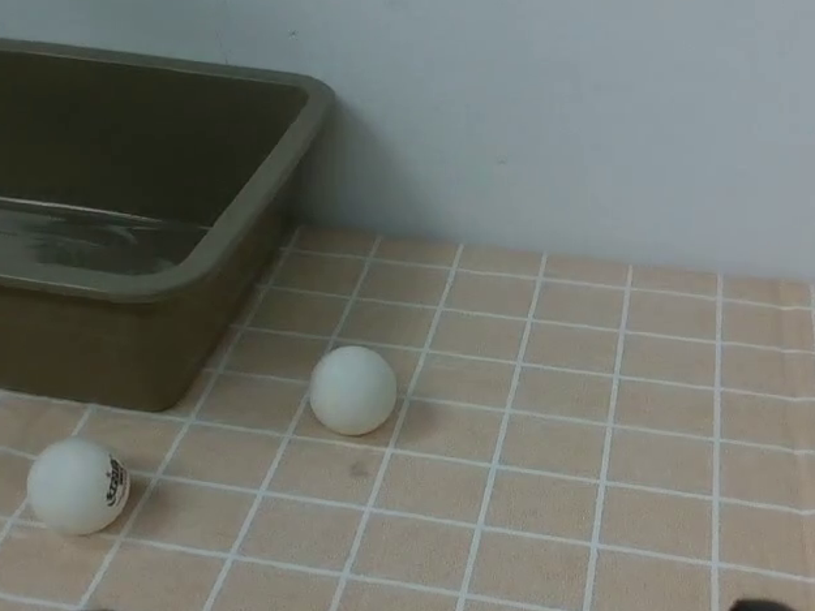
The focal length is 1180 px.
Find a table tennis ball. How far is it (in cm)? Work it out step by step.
Location: (80, 478)
Edges: (32, 465), (121, 509)
Size in pixels = sqrt((121 - 32)^2 + (509 - 465)^2) = 99 px
Physical size ≈ 3.9 cm
Depth = focal length * physical size / size in pixels = 1180 * 3.9 / 99 = 46.5 cm
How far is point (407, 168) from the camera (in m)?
0.662
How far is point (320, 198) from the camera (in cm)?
68.7
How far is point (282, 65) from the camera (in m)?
0.644
